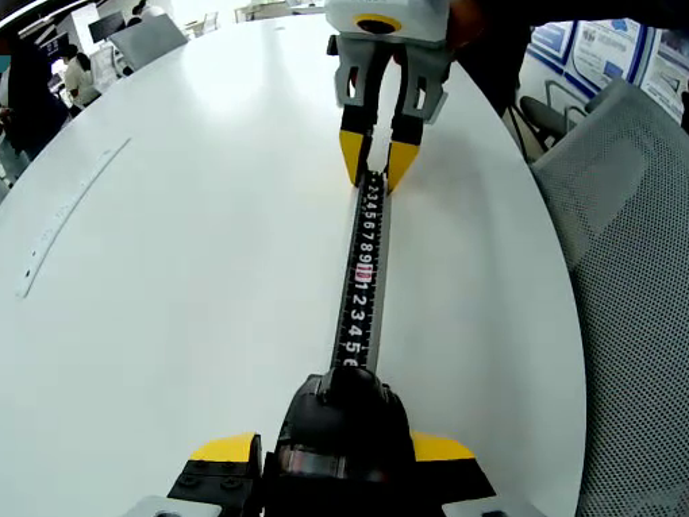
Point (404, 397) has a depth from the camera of 0.149 m.
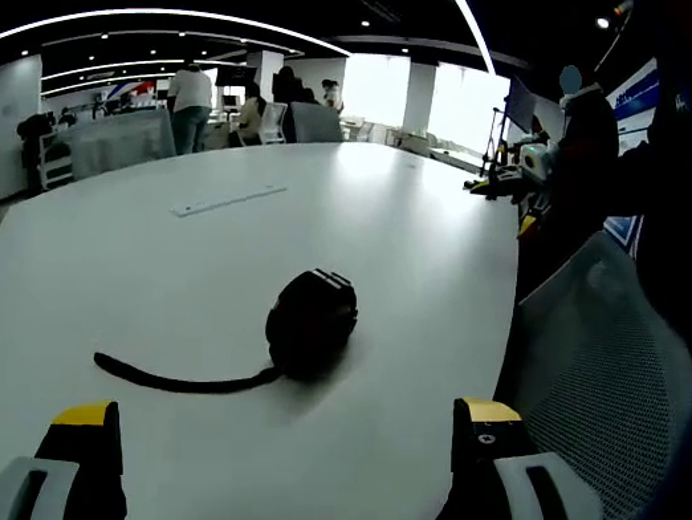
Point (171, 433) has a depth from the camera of 0.157 m.
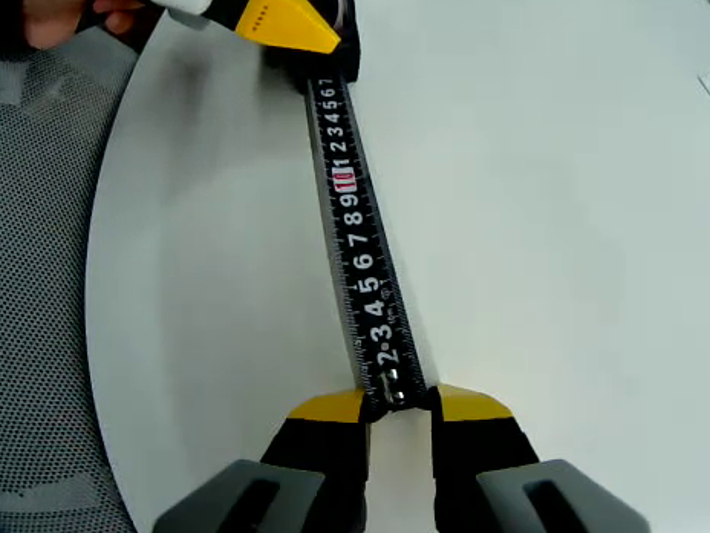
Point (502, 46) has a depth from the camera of 0.174 m.
